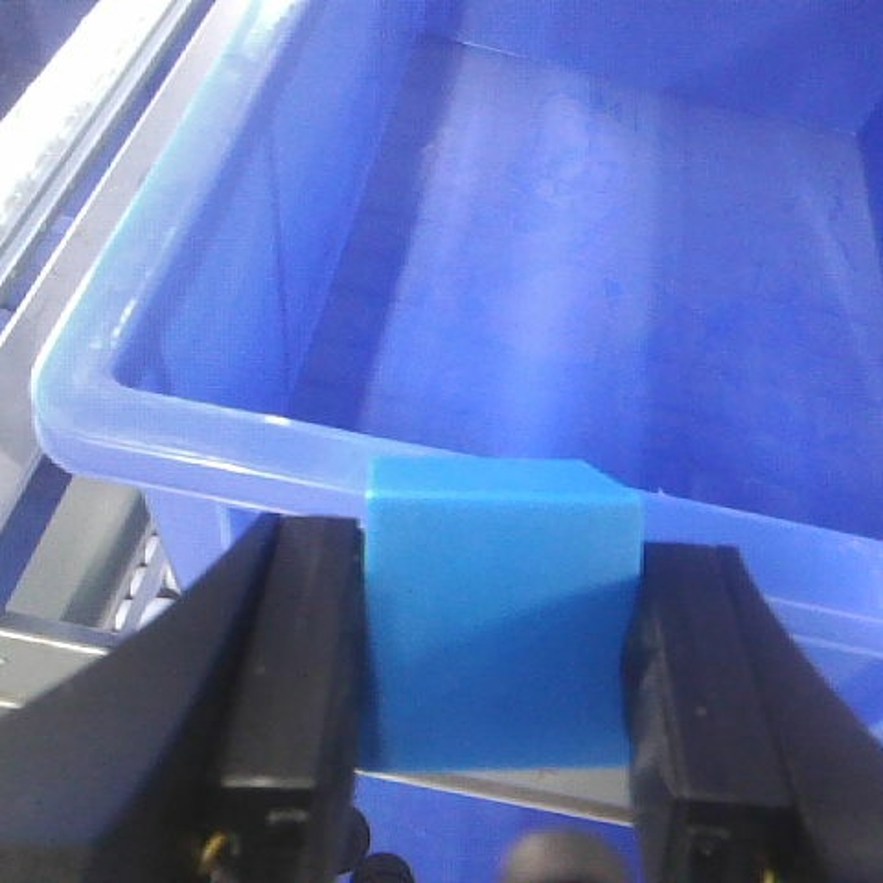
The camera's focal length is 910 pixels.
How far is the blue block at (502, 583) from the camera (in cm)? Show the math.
Real size ≈ 3.8 cm
Edges: (498, 768), (505, 461)
Apparent size = √((505 - 498)² + (768 - 461)²) = 307 px
Depth = focal length × real size / apparent size = 910 × 3.8 / 307 = 11.3 cm
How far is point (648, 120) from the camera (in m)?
0.597
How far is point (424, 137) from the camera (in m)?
0.550
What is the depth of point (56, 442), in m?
0.205
